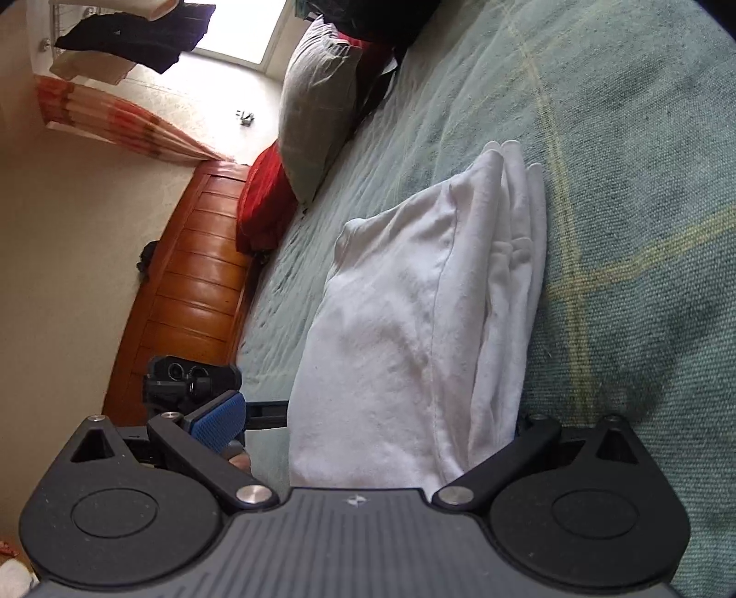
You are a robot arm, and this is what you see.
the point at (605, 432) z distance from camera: 69 mm
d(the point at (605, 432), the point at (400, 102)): 424 mm
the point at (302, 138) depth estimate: 703 mm
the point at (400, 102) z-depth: 369 mm
